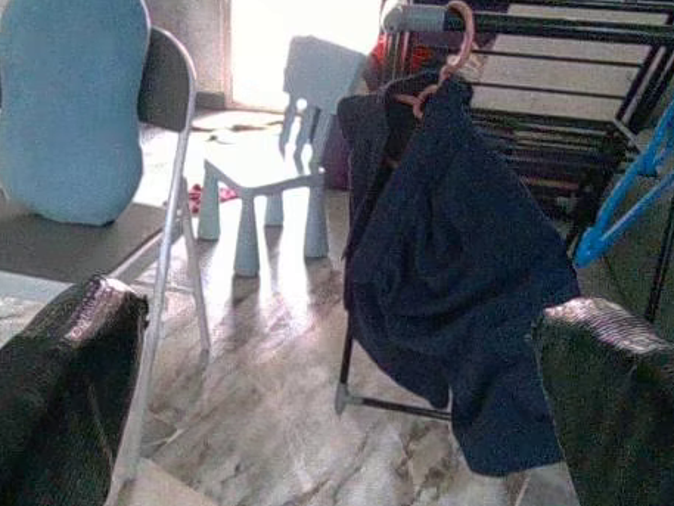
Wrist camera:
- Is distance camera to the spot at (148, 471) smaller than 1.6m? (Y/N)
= Y.
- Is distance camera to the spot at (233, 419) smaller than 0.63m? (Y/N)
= N.
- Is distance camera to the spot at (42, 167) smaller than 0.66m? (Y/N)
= N.
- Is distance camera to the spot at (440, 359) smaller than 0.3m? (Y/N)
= N.
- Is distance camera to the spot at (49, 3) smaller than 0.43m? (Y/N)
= N.
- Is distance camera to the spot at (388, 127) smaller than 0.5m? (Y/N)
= N.
